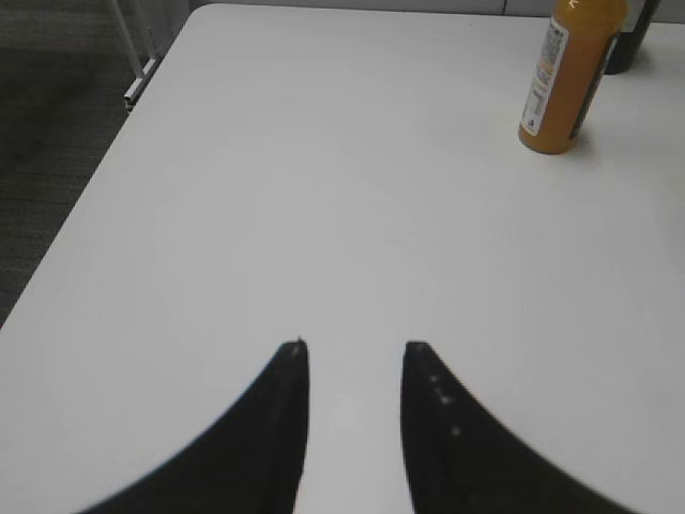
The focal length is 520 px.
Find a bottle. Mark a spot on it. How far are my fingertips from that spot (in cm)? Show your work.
Where the fingertips would meet: at (355, 384), depth ≈ 12.0 cm
Bottle: at (583, 29), depth ≈ 40.6 cm
Ahead = object depth - fingertip depth = 40.6 - 12.0 = 28.6 cm
Right of the fingertips ≈ 18.0 cm
Down from the fingertips ≈ -19.5 cm
Distance = √(ahead² + right² + down²) = √(28.6² + 18.0² + (-19.5)²) = 39.0 cm
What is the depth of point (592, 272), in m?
0.408
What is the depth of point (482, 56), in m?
0.600
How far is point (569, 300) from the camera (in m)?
0.393
